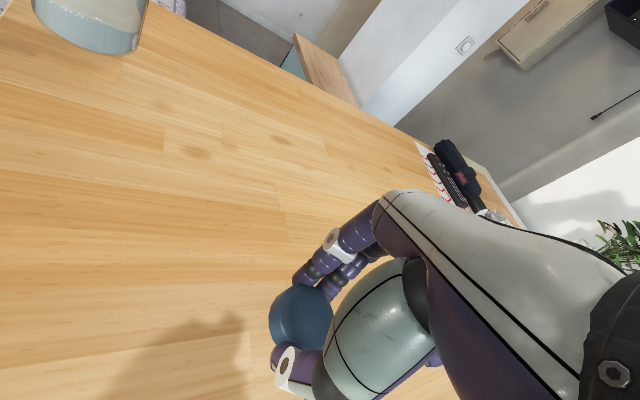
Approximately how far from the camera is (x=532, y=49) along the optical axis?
6.988 ft

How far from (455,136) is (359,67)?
1306 mm

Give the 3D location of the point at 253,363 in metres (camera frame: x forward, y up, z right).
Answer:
(0.216, -0.129, -0.052)

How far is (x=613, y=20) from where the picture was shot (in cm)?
176.6

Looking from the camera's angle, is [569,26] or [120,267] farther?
[569,26]

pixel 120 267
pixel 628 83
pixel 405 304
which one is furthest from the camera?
pixel 628 83

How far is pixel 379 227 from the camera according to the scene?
11.3cm

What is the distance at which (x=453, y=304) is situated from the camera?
6.1 centimetres

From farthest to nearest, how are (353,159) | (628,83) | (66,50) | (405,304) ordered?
1. (628,83)
2. (353,159)
3. (66,50)
4. (405,304)

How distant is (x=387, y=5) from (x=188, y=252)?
210.6cm

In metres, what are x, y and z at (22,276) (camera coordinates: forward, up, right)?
(0.165, -0.046, -0.179)

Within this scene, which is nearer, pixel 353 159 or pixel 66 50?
pixel 66 50

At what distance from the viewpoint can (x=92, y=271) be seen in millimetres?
187

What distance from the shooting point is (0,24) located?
242 millimetres

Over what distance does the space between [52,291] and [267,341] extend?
15.0cm

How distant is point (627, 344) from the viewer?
3.7 centimetres

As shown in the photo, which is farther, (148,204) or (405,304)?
(148,204)

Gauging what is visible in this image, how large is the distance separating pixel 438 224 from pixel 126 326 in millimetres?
206

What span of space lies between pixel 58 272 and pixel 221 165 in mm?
166

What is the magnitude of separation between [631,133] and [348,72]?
1.863 metres

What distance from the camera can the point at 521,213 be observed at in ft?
4.838

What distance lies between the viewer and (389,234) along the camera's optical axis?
0.105 m

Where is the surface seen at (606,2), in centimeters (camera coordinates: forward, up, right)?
(189.9, 136.6, 198.1)
